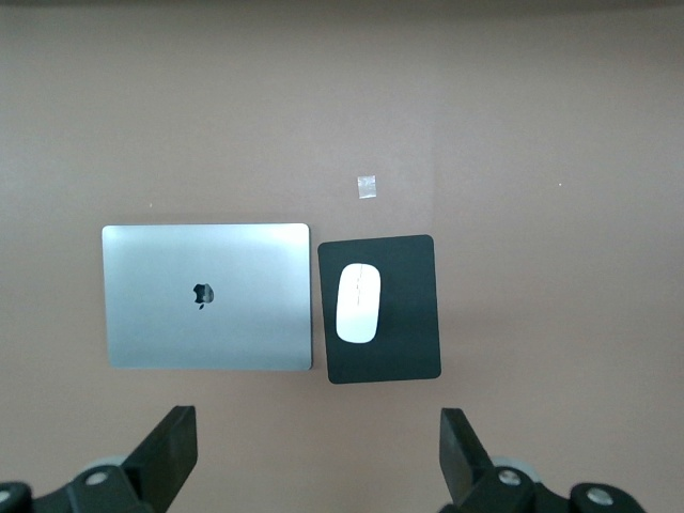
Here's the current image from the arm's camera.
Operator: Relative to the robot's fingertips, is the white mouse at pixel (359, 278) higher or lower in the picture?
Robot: In the picture, the white mouse at pixel (359, 278) appears higher than the robot's fingertips.
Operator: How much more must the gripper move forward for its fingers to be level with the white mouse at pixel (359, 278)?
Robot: Close to 415 millimetres.
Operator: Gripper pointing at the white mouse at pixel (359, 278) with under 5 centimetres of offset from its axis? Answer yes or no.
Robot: yes
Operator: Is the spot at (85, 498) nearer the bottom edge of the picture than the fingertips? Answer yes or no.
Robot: Yes.
